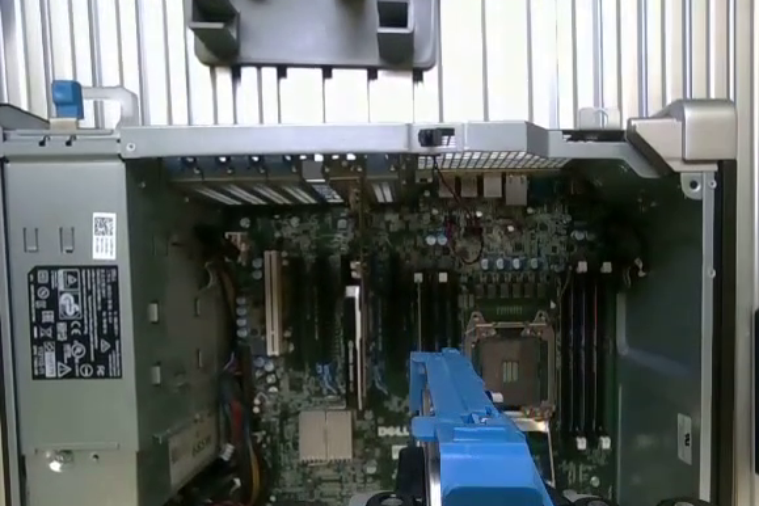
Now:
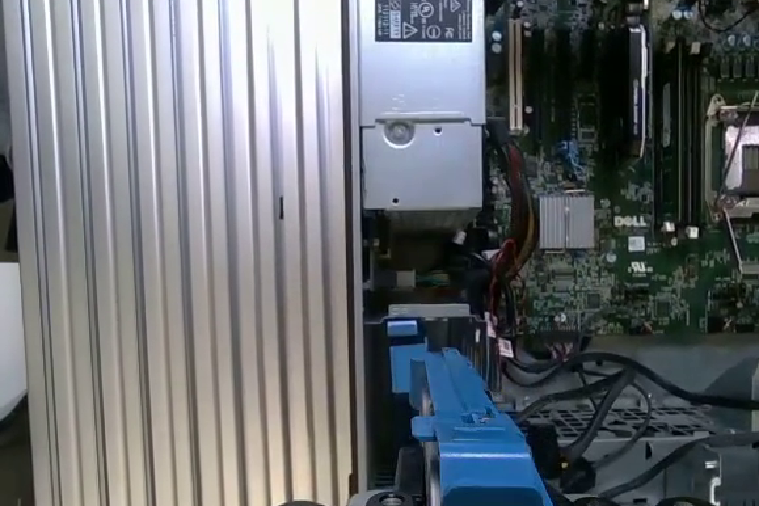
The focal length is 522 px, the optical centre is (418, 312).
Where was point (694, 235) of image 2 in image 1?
hidden
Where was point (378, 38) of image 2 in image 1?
[34, 377]
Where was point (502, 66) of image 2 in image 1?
[263, 290]
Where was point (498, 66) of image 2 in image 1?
[259, 290]
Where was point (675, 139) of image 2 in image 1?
hidden
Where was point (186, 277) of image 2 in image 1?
out of view
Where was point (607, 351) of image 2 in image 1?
out of view
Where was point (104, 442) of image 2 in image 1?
out of view
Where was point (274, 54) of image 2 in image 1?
hidden
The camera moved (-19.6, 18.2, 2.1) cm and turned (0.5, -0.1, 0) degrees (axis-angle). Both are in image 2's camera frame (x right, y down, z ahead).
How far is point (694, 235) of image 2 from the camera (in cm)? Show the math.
In image 1: hidden, so can't triangulate
Depth ≈ 40.9 cm
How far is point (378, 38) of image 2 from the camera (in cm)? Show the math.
In image 1: (34, 377)
Lens distortion: small
Without the rotation = (34, 377) rotated by (-0.5, 0.1, 0) degrees = (35, 382)
Shift in y = 382 − 38 = 344 px
Pixels from centre = 382 − 312 = 70 px
Depth = (focal length × move down − pixels from centre × move ahead) / shift = (522 × 18.2 − 70 × 2.1) / 344 = (9500.4 − 147) / 344 = 9353.4 / 344 = 27.2 cm
